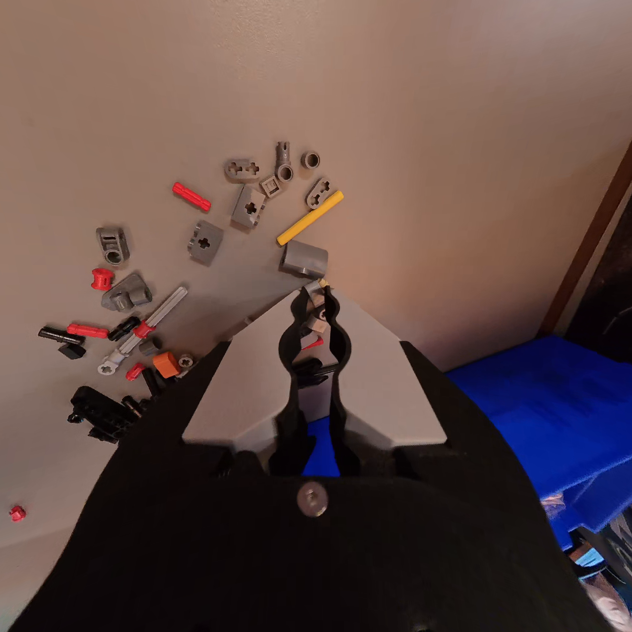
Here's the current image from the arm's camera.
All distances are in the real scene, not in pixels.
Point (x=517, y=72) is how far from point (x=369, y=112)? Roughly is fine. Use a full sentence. The straight-line distance between point (x=369, y=112) and point (x=517, y=72) is 8 cm.
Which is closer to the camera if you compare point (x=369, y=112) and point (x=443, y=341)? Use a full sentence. Of point (x=443, y=341) and point (x=369, y=112), the one nearer the lens is point (x=369, y=112).
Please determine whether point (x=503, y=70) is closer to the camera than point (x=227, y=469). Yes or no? No
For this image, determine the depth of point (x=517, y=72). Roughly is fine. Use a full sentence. The distance from the camera to point (x=517, y=72) is 13 cm.
